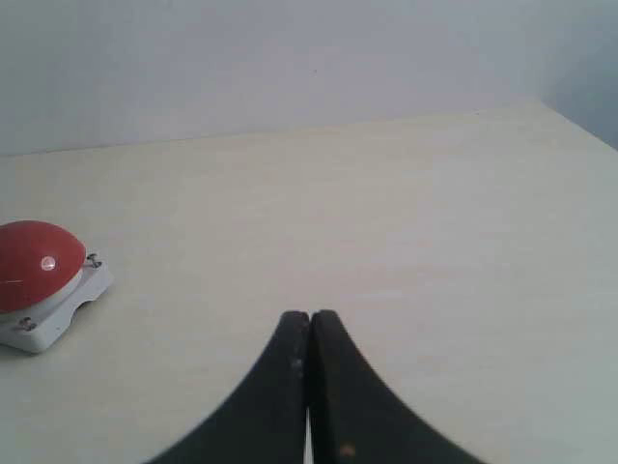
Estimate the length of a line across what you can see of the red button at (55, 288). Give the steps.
Actual span ~ 9.0 cm
Edges: (55, 224), (55, 343)
Span in the image = 343 - 224 = 119 px
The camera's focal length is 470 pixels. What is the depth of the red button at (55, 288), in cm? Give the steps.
Depth = focal length * actual span / span in the image = 470 * 9.0 / 119 = 35.5 cm
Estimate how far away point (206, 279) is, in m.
0.41
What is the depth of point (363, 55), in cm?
63.5
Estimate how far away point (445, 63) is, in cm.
65.3
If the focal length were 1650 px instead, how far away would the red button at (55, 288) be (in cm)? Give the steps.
Depth = focal length * actual span / span in the image = 1650 * 9.0 / 119 = 124.8 cm
